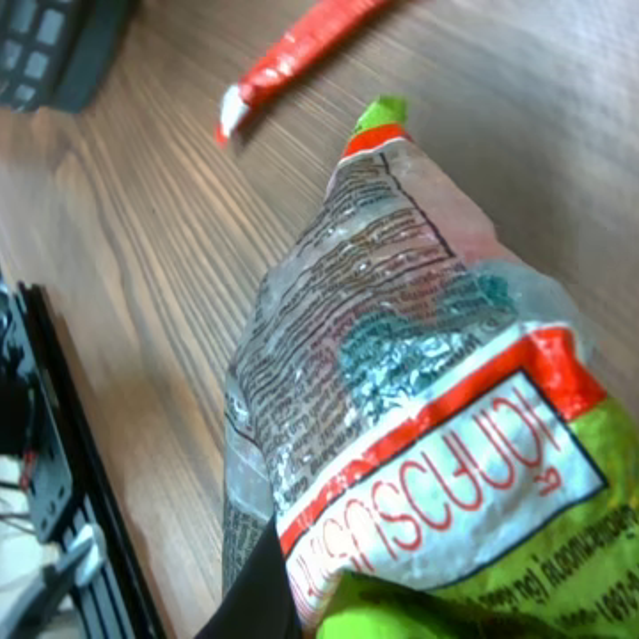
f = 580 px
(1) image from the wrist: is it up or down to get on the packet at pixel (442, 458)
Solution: up
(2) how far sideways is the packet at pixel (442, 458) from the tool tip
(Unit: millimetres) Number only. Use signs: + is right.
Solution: 16
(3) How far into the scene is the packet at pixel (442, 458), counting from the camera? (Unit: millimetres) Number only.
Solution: 71
